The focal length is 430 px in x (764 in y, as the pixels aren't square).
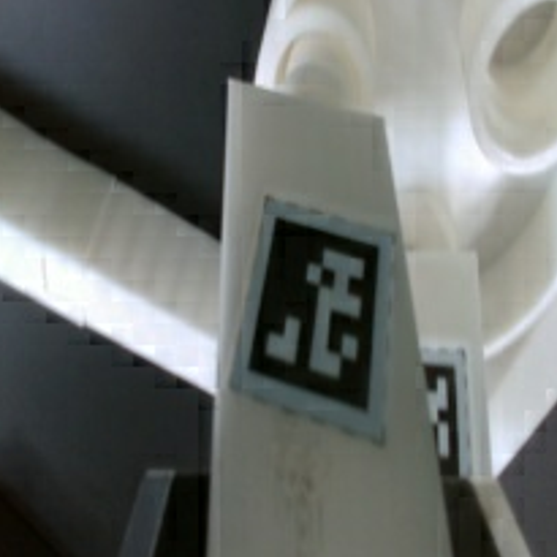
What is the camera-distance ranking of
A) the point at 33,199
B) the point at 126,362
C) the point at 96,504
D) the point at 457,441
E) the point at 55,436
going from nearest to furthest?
the point at 457,441 < the point at 33,199 < the point at 126,362 < the point at 55,436 < the point at 96,504

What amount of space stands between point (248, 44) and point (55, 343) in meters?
0.155

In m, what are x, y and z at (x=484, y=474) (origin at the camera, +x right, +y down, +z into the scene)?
(0.054, 0.029, 0.111)

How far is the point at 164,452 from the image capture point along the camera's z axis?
0.265m

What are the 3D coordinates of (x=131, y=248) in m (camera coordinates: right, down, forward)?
(-0.058, -0.007, 0.172)

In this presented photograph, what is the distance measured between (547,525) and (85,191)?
0.259m

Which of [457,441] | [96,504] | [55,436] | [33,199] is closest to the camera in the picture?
[457,441]

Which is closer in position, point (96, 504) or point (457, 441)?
point (457, 441)

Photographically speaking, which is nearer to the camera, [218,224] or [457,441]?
[457,441]

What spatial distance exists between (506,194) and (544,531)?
15.7cm

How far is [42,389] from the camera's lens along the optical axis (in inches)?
10.10

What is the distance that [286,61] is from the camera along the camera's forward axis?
119 millimetres

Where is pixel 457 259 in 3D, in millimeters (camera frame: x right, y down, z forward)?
(55, -3, 131)

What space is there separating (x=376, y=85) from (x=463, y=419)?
0.213 feet

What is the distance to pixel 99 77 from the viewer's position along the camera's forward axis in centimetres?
16.6

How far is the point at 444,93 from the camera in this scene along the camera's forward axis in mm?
137

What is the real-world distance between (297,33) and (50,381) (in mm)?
206

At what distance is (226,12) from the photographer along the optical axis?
0.148m

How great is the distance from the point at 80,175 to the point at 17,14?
0.127ft

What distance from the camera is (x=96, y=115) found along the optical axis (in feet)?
0.570

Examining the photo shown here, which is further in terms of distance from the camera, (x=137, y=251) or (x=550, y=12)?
(x=137, y=251)

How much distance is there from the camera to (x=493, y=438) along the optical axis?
167mm

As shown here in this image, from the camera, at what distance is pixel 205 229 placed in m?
0.189
